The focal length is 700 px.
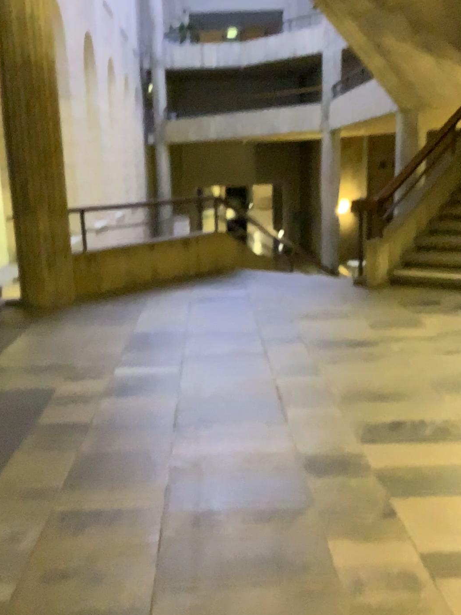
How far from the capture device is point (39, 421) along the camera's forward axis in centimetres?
387

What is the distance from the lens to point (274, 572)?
2.36 metres

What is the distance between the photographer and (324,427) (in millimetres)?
3677

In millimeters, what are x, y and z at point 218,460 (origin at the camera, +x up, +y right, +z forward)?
(-720, -58, 3297)

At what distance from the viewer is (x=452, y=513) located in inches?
107

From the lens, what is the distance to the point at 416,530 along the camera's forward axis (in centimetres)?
261

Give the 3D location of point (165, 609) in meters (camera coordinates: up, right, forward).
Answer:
(-0.94, -0.20, 2.18)

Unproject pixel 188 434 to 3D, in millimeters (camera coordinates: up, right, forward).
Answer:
(-655, -218, 3627)

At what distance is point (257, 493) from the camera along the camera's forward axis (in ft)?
9.67

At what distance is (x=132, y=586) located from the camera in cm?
231

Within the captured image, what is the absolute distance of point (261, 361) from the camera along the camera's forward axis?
4.89m

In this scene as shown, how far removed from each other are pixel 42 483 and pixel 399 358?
275 cm

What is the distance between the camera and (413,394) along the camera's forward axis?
164 inches
